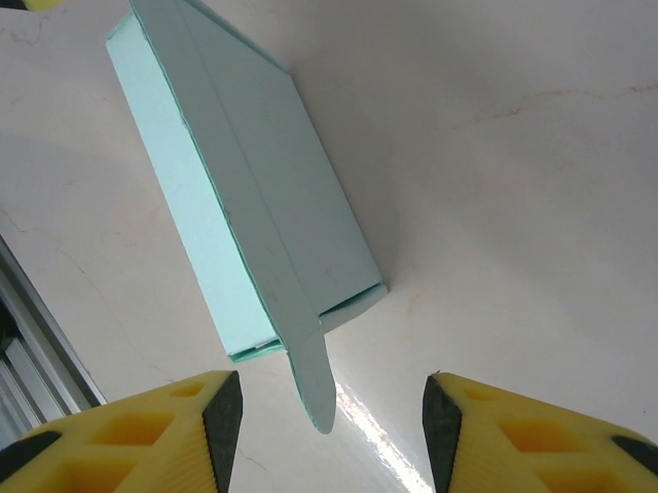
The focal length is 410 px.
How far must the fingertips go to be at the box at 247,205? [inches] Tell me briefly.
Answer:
The box at 247,205 is located 3.0 in from the end effector's fingertips.
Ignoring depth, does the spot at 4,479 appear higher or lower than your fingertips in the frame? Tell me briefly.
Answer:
In the frame, the spot at 4,479 appears lower than the fingertips.
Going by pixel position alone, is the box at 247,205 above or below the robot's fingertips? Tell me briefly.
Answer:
In the picture, the box at 247,205 is above the robot's fingertips.
